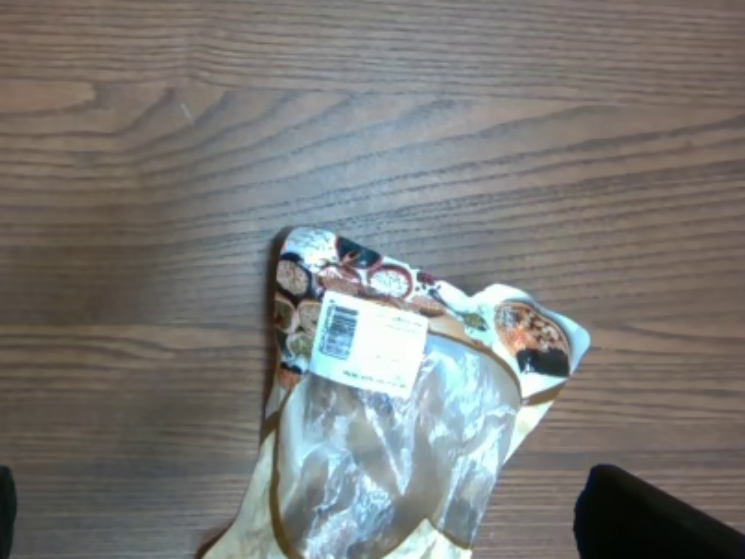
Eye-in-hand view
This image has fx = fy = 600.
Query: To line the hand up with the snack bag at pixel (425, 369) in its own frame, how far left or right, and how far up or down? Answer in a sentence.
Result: The sideways and vertical offset from the gripper's axis to the snack bag at pixel (425, 369) is 2.4 in right and 3.3 in down.
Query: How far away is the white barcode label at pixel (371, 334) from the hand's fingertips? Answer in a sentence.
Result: The distance from the fingertips to the white barcode label at pixel (371, 334) is 7.1 in.
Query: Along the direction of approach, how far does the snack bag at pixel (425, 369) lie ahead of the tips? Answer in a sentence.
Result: The approach-axis offset between the TCP and the snack bag is 6.1 in.
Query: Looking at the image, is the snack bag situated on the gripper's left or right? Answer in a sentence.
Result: Relative to the gripper, the snack bag is on the right.
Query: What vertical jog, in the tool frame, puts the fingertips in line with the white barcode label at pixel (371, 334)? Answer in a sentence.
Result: The up/down move of the end effector in its own frame that lines it up with the white barcode label at pixel (371, 334) is 2.7 in down.
